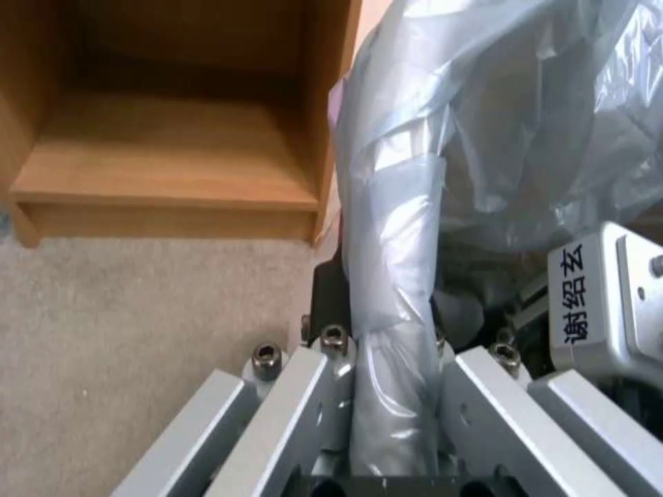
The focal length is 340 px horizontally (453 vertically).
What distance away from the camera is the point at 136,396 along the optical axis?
1.201ft

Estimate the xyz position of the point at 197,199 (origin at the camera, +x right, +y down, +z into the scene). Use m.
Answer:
(-0.179, -0.048, 0.449)

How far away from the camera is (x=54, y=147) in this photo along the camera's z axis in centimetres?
44.5

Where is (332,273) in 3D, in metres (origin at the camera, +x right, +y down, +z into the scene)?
(0.000, 0.007, 0.127)

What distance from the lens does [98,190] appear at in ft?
1.384

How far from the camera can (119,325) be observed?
406 millimetres

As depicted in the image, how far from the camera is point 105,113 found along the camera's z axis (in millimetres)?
503

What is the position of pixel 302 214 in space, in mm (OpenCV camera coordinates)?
(-45, -37, 506)

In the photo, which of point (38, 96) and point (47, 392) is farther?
point (38, 96)

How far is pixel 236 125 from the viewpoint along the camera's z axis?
553mm

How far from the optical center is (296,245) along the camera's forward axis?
1.732 ft

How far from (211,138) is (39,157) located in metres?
0.215

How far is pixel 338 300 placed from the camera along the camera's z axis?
117mm

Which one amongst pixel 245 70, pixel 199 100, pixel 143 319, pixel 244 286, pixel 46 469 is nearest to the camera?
pixel 46 469

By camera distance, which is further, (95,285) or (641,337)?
(95,285)

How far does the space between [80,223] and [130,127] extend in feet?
0.417

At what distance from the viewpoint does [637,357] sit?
10.7 cm

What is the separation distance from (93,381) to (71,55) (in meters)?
0.405

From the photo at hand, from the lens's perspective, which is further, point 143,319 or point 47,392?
point 143,319

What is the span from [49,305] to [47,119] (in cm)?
20.5

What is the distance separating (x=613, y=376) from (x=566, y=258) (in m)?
0.037

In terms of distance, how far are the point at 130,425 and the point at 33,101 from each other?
13.54 inches

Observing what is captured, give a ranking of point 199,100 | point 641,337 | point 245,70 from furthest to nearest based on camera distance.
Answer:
point 245,70
point 199,100
point 641,337
